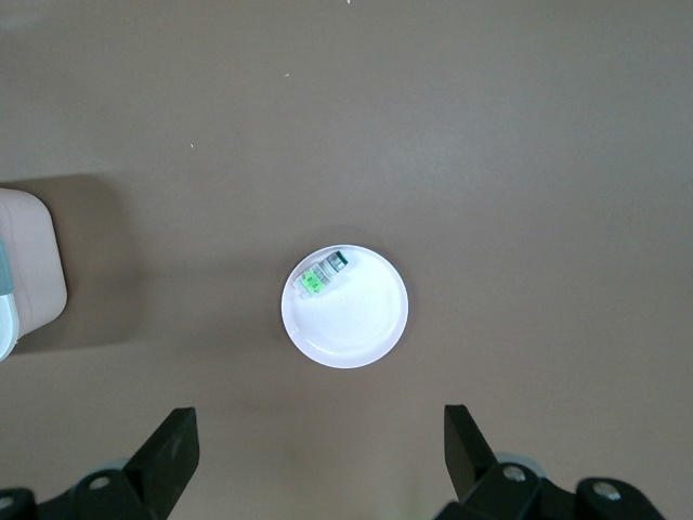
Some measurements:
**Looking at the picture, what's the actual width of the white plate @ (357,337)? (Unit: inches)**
Around 7.3 in, I'd say.

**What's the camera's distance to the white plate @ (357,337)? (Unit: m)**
Around 0.631 m.

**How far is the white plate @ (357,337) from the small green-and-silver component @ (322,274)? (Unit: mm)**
It comes to 115 mm.

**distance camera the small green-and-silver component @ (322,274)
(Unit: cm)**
I'd estimate 59.4 cm.

